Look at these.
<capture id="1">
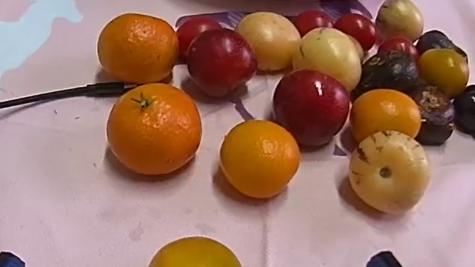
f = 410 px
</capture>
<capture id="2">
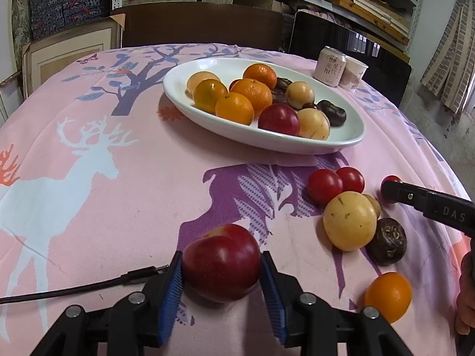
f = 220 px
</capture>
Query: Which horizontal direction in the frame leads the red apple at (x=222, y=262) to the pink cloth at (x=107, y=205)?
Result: left
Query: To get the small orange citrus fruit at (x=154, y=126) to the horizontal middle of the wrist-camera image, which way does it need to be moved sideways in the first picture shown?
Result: right
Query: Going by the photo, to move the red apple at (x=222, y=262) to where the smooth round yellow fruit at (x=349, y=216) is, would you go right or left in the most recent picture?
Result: right
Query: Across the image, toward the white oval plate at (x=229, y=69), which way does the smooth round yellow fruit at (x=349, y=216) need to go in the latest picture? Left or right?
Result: left
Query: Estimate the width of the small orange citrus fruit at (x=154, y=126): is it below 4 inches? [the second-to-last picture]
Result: yes
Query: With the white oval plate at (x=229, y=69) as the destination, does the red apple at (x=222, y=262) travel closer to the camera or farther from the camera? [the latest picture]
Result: farther
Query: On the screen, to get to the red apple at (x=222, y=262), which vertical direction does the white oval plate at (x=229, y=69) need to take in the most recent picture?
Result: down
